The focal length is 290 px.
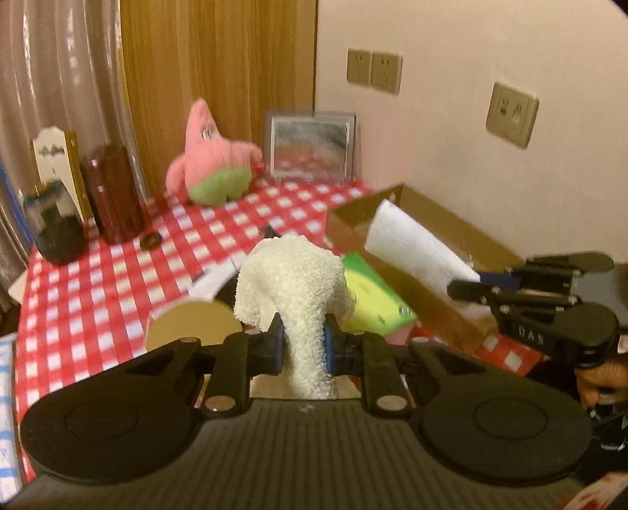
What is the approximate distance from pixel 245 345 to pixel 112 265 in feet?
1.729

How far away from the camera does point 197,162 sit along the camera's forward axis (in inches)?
21.99

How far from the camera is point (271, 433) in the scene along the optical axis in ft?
0.170

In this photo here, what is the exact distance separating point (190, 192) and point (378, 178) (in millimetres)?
437

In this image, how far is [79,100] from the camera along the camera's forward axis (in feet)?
3.034

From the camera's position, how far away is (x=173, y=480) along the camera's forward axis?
0.116 ft

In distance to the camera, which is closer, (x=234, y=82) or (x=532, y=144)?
(x=532, y=144)

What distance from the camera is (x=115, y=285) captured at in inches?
17.31

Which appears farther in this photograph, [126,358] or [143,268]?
[143,268]

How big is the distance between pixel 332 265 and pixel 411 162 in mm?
513

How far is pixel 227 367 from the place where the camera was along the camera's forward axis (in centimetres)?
7.6

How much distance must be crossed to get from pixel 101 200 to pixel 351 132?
565 millimetres

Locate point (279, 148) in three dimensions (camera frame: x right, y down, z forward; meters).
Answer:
(-0.063, -0.238, 0.670)

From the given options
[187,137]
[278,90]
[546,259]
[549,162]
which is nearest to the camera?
[546,259]

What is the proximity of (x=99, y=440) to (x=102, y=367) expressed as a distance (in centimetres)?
39.1

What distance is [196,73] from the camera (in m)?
0.553

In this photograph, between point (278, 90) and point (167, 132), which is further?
point (278, 90)

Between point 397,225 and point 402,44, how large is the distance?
1.516ft

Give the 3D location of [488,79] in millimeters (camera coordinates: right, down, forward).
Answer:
(300, -278, 352)

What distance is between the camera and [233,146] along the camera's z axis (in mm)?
601

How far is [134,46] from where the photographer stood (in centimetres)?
43.1

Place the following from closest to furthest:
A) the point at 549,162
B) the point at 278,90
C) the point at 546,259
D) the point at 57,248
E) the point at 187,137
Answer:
the point at 546,259
the point at 549,162
the point at 57,248
the point at 187,137
the point at 278,90

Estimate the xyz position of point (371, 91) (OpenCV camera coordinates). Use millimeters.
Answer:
(150, -358, 589)
